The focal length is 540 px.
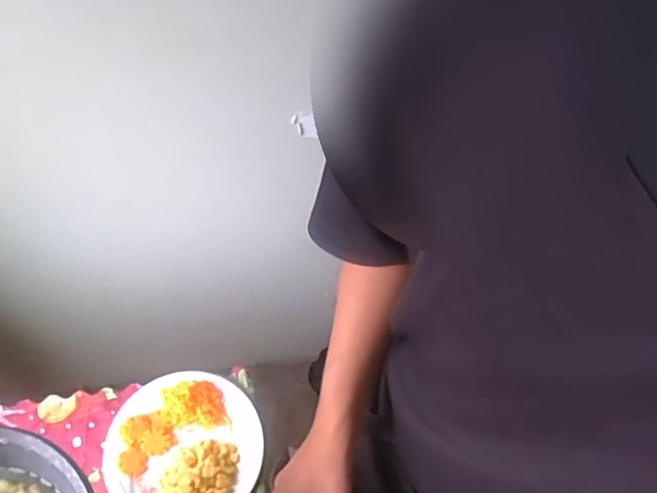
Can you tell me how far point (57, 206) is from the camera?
90.6 cm

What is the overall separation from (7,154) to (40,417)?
38.2cm

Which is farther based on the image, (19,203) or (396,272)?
(19,203)

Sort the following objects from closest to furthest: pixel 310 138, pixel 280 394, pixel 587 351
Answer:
pixel 587 351 < pixel 310 138 < pixel 280 394

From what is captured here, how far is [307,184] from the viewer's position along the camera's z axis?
0.946 m

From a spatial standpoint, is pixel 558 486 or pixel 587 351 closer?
pixel 587 351

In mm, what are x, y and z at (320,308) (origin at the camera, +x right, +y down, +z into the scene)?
(-21, 152, 1315)

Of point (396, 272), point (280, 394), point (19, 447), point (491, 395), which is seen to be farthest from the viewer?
point (280, 394)

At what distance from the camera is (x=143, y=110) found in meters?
0.706

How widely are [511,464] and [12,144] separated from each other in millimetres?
745

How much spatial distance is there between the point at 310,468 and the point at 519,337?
0.253 metres

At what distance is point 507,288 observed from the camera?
0.829 ft

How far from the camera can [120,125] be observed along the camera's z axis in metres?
0.730

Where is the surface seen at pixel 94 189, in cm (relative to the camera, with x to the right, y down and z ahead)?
(-38.9, -9.6, 87.4)

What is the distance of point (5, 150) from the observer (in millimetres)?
743

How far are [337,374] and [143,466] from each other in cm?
39.0

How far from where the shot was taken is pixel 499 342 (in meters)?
0.273

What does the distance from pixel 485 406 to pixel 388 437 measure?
18.8cm

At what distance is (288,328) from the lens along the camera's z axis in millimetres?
1392

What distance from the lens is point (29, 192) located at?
2.795 ft

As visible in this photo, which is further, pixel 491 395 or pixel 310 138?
pixel 310 138

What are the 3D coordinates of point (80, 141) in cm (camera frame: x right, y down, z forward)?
(-35.7, -15.1, 75.7)

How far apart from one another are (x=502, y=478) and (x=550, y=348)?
10.7 cm
